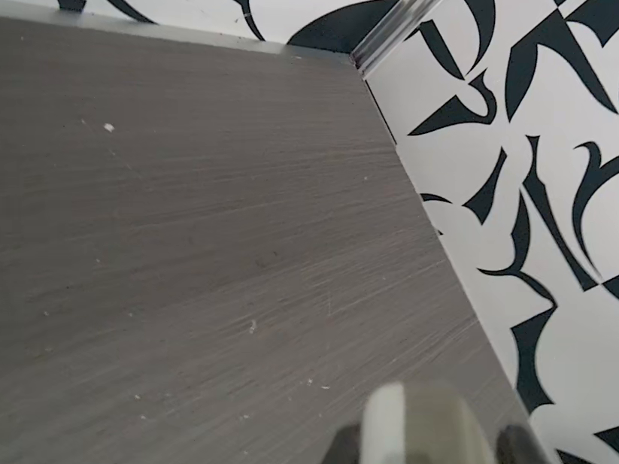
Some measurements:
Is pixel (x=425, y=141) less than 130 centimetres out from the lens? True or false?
true

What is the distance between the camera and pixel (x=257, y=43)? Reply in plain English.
Its depth is about 69.2 centimetres.

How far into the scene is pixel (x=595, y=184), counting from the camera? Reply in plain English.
Its depth is about 59.6 centimetres.

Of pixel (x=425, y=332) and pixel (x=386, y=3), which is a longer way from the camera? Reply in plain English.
It's pixel (x=386, y=3).

